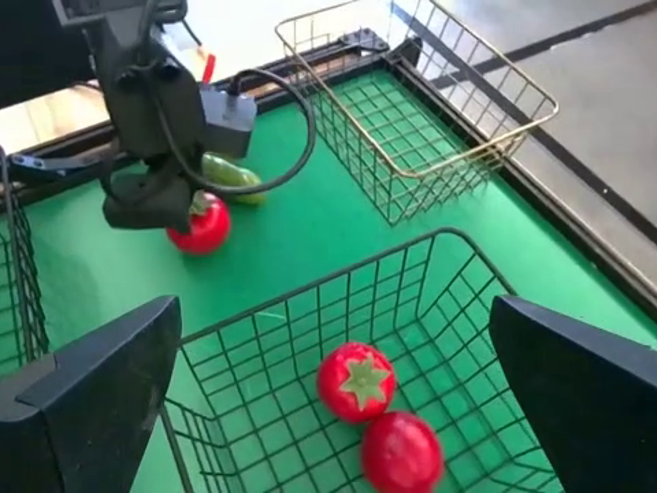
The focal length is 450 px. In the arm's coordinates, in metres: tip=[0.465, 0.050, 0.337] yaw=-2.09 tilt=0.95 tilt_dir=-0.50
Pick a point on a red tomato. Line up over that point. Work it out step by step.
Red tomato: pixel (356, 375)
Spot straight below the gripper: (326, 480)
Error right in the image: about 0.025 m
Error up in the image: about 0.073 m
Image right, in the arm's axes = (cos(yaw), sin(yaw)) = (cos(-2.09), sin(-2.09)) = (-0.496, -0.868)
Image up, in the arm's axes = (-sin(yaw), cos(yaw)) = (0.868, -0.496)
Move = error right * image right + error up * image up = 0.025 * (-0.496, -0.868) + 0.073 * (0.868, -0.496) = (0.051, -0.058) m
New position = tip + move = (0.465, 0.050) + (0.051, -0.058) = (0.516, -0.008) m
Length of the move = sqrt(0.051^2 + (-0.058)^2) = 0.077 m
Already lined up (within 0.02 m)? 0.077 >= 0.02, so no
